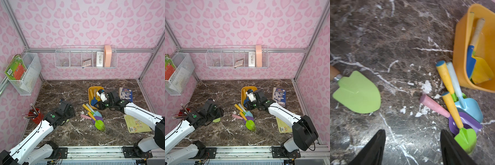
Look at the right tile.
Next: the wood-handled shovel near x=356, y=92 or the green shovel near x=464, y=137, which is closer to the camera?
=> wood-handled shovel
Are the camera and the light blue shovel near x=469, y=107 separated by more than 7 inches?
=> Yes
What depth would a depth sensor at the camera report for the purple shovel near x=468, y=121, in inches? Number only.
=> 11.1
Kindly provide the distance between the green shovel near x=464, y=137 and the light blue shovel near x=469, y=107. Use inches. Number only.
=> 3.2
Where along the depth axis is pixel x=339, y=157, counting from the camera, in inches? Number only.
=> 7.8
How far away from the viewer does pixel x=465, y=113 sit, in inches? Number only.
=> 10.9
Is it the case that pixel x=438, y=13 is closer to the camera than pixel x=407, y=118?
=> No
